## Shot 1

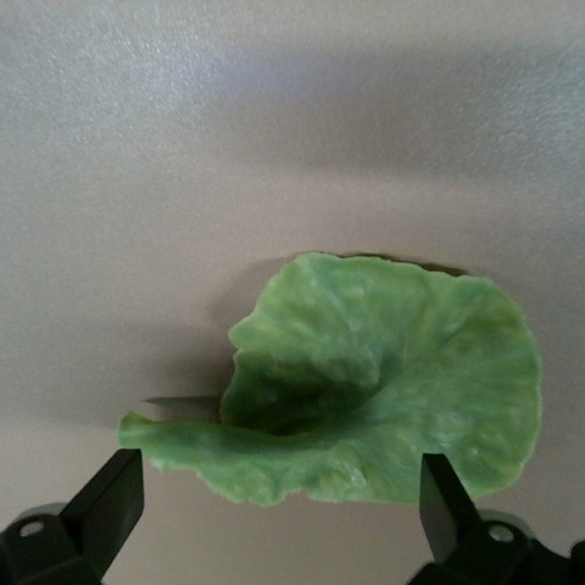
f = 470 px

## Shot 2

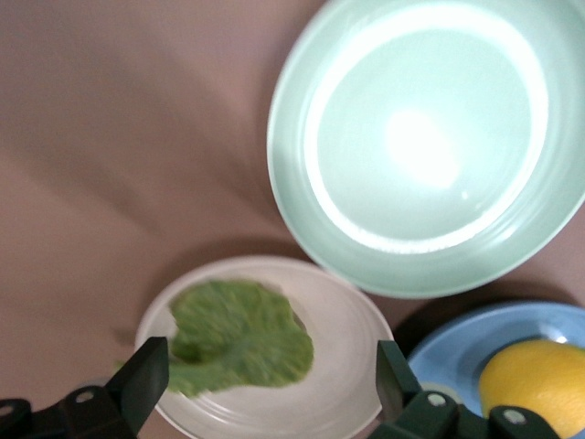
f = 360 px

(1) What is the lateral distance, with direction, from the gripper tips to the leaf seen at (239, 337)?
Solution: Close to 0.033 m to the left.
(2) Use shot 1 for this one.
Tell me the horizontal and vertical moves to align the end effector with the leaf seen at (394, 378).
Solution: That's 0.040 m to the right and 0.033 m up.
